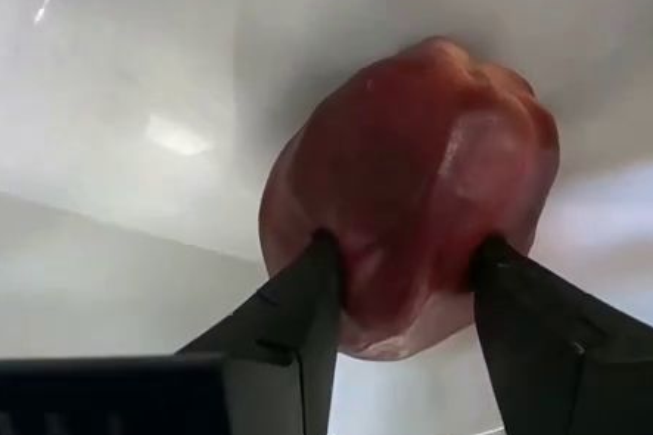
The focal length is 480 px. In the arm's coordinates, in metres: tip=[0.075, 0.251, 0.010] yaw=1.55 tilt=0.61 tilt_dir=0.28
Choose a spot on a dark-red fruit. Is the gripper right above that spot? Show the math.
Dark-red fruit: at (411, 165)
Spot straight below the gripper: (416, 262)
Error right in the picture ~ -0.001 m
Error up in the picture ~ 0.027 m
Picture right, in the arm's axes = (cos(yaw), sin(yaw)) = (cos(1.55), sin(1.55)) = (0.021, 1.000)
Picture up, in the arm's axes = (-sin(yaw), cos(yaw)) = (-1.000, 0.021)
Move = error right * picture right + error up * picture up = -0.001 * (0.021, 1.000) + 0.027 * (-1.000, 0.021) = (-0.027, 0.000) m
New position = tip + move = (0.075, 0.251) + (-0.027, 0.000) = (0.048, 0.251) m
Distance to move = sqrt((-0.027)**2 + 0.000**2) = 0.027 m
Lined up (within 0.02 m)? 0.027 >= 0.02, so no
